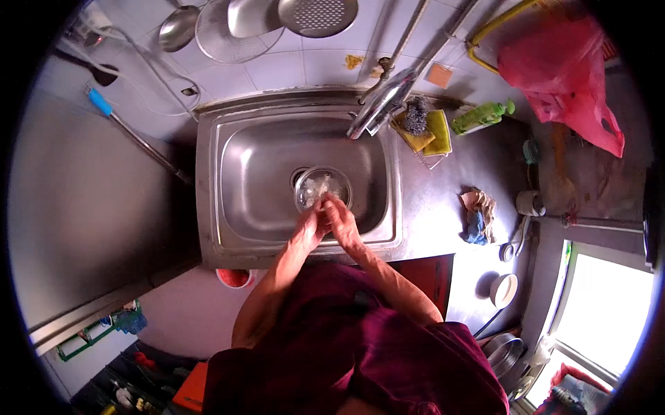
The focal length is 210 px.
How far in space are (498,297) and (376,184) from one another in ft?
2.36

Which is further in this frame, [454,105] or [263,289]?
[454,105]

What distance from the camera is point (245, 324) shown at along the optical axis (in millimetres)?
359

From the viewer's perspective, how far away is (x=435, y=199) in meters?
0.64

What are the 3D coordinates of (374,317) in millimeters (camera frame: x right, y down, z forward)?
(66, 169, 320)

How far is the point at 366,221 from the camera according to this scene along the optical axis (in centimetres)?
76.9

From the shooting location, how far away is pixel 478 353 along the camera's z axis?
239mm

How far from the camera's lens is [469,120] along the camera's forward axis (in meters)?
0.54

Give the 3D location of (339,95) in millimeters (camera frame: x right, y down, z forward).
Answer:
(13, -376, 589)

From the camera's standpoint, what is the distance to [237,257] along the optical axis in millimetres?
612

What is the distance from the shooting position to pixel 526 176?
25.41 inches

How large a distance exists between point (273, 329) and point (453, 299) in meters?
0.68

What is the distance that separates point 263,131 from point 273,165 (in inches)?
5.29

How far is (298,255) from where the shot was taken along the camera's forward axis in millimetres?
474

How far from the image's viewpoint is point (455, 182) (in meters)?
0.64

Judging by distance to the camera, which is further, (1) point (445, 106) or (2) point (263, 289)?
(1) point (445, 106)

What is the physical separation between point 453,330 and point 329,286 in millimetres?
273

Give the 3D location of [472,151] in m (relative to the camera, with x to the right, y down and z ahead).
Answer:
(0.507, -0.236, 0.638)

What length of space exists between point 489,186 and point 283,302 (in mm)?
803

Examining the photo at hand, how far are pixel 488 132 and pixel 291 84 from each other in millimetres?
739
